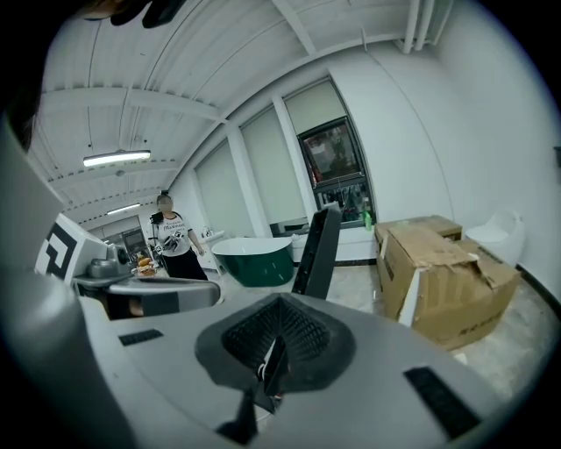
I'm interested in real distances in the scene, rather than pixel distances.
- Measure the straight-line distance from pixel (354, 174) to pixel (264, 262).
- Approximately 1.60 meters.
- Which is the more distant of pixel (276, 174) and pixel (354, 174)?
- Pixel (276, 174) is the more distant one.
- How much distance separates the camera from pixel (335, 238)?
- Pixel (335, 238) sits about 0.13 meters away.
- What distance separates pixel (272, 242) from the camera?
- That's 1.93 meters.
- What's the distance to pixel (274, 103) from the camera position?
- About 1.51 meters.
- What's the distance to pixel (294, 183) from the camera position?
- I'd say 1.85 meters.
